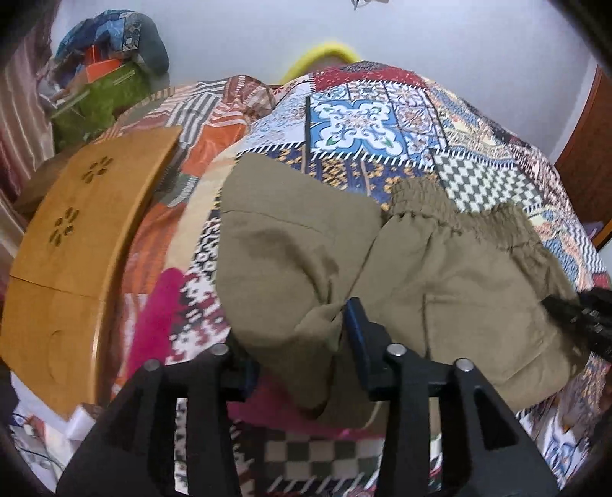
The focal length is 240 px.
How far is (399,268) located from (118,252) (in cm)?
29.0

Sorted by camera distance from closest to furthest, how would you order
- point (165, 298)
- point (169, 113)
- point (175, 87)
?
1. point (165, 298)
2. point (169, 113)
3. point (175, 87)

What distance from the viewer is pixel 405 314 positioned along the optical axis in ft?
0.422

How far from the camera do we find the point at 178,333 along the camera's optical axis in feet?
0.465

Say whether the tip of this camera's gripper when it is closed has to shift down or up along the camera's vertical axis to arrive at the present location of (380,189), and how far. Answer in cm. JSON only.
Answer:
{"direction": "up", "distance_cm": 9.6}

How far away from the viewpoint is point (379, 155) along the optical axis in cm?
26.7

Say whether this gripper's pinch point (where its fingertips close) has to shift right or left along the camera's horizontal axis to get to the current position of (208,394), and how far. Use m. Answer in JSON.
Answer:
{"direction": "left", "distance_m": 0.029}

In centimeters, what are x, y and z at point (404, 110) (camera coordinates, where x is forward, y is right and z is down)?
(30.8, 15.6, -21.8)

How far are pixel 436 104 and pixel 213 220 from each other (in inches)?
16.13

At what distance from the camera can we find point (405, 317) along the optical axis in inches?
5.03

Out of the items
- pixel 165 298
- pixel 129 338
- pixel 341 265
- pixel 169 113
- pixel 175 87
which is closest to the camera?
pixel 341 265

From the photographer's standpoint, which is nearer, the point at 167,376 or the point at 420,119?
the point at 167,376

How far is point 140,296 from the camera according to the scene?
0.718 ft

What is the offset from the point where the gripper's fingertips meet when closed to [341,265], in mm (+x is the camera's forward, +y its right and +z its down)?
(4, 20, -24)

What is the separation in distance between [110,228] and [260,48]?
42.96 inches

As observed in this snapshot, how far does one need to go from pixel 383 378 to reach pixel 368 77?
1.526ft

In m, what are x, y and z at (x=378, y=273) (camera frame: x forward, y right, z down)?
(0.140, 0.044, 0.017)

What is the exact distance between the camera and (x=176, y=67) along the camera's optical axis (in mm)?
799

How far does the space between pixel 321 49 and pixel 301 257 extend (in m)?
1.183

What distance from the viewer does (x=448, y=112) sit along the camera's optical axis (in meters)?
0.315

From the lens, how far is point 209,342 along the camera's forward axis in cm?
14.1

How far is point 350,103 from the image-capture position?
31.2cm

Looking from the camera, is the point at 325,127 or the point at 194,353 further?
the point at 325,127

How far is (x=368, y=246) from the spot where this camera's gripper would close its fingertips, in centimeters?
5.7

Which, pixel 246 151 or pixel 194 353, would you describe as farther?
pixel 246 151

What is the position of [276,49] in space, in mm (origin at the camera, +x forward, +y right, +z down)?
(820, -147, -937)

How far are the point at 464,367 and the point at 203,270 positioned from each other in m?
0.184
